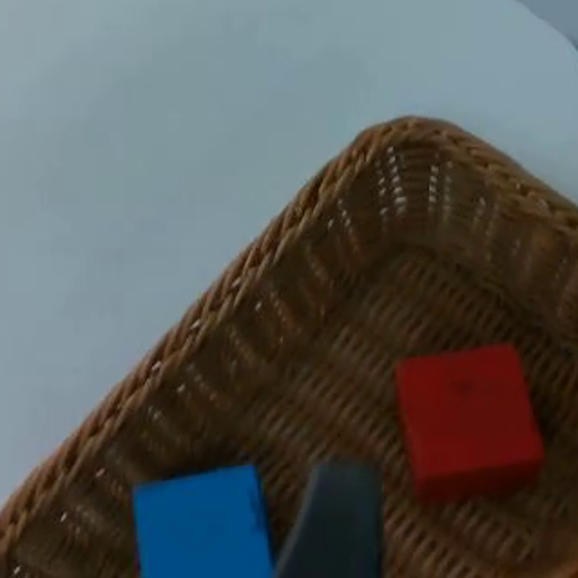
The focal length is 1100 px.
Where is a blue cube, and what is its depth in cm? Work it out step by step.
Position in the image: (202, 548)
Edge pixels: (138, 559), (271, 540)
Span in the image = √((271 - 138)² + (559 - 540)²) = 134 px
Actual span ≈ 5.0 cm
Depth = focal length × actual span / span in the image = 1100 × 5.0 / 134 = 41.0 cm
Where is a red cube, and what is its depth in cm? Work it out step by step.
Position in the image: (470, 419)
Edge pixels: (458, 349), (481, 494)
Span in the image = √((481 - 458)² + (494 - 349)²) = 147 px
Actual span ≈ 6.1 cm
Depth = focal length × actual span / span in the image = 1100 × 6.1 / 147 = 45.6 cm
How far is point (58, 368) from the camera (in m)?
0.52
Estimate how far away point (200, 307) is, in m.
0.46
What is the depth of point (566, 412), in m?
0.48
